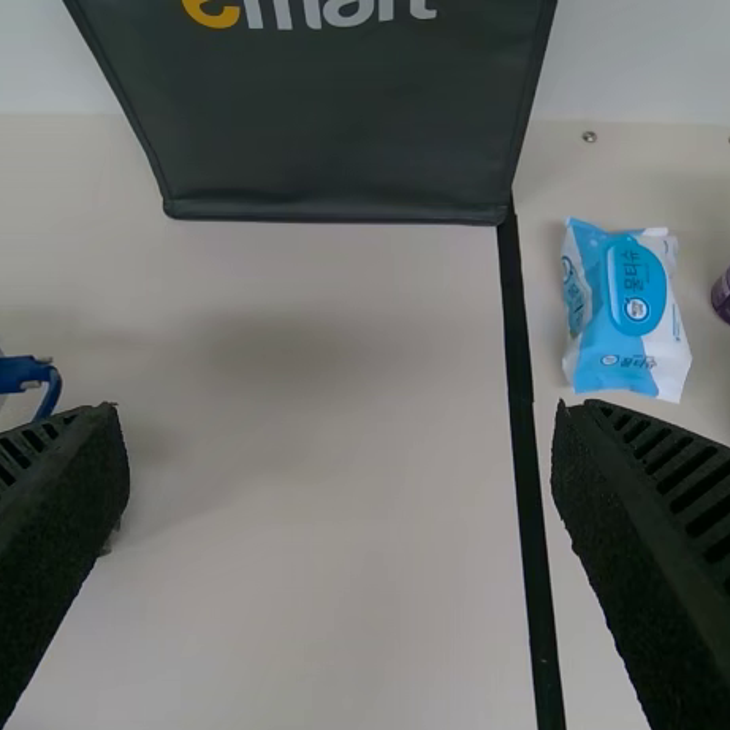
**Question:** If a text caption were centered exactly between the blue-and-white wipes pack and the black strip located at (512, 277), on which side of the caption would the black strip be: left or right?
**Answer:** Left.

**Question:** Moving the center of a region of interest from the blue-and-white wipes pack over to the black strip, is the horizontal move to the left or right?
**Answer:** Left.

